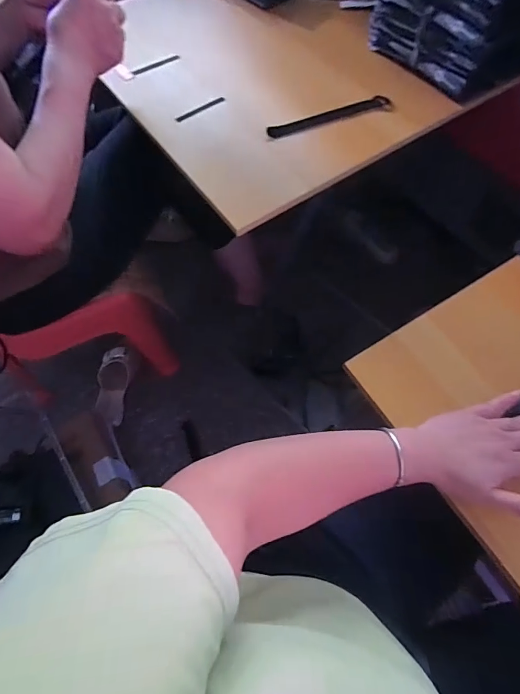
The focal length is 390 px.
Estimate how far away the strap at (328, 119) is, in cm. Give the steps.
Opposite edges: (266, 133), (390, 100)
Actual size ≈ 19.2 cm
Apparent size = √((390 - 266)² + (133 - 100)²) = 128 px
Depth = focal length × actual size / apparent size = 390 × 19.2 / 128 = 58.5 cm
